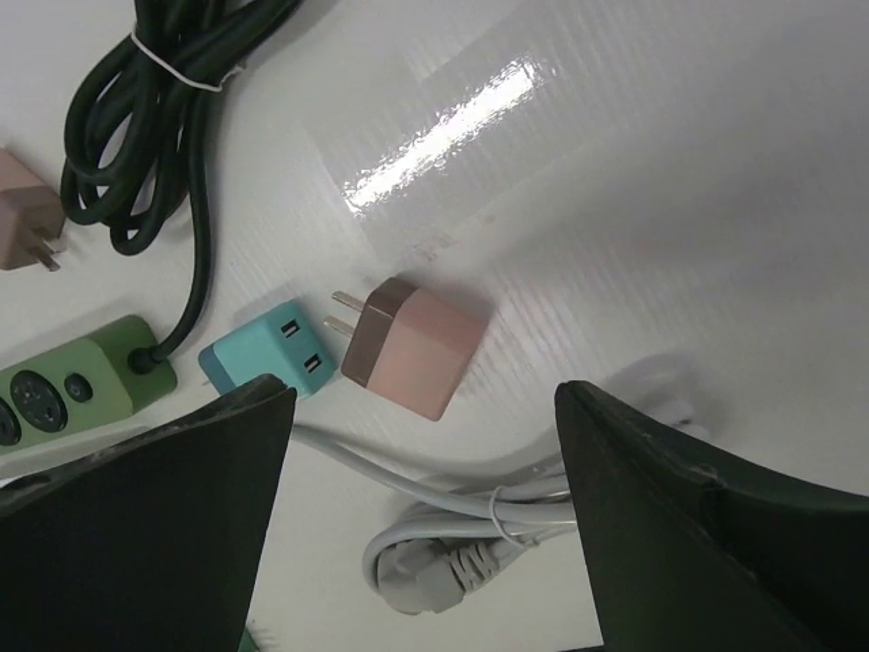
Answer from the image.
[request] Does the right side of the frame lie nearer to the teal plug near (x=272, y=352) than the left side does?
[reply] no
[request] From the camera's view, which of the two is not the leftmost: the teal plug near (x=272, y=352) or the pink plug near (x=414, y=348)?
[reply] the pink plug
